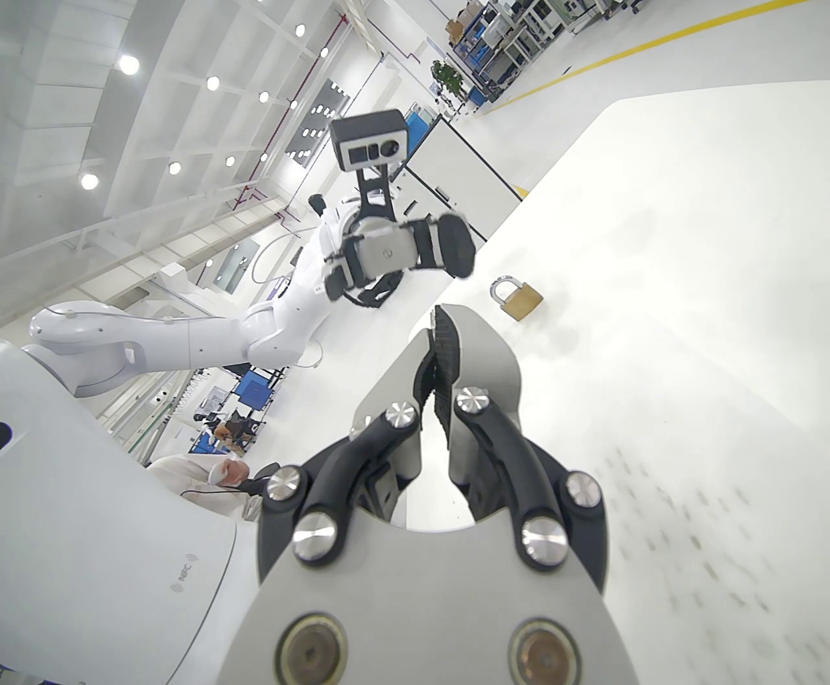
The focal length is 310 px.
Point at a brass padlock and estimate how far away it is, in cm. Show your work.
Location: (522, 300)
Edges: (502, 310), (524, 282)
Size in the image = sqrt((524 - 502)^2 + (310 - 282)^2) = 36 px
Physical size ≈ 4.2 cm
Distance from the camera = focal length * physical size / size in the image = 310 * 4.2 / 36 = 36.2 cm
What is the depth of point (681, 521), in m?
0.158
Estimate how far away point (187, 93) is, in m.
3.481
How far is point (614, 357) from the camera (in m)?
0.255
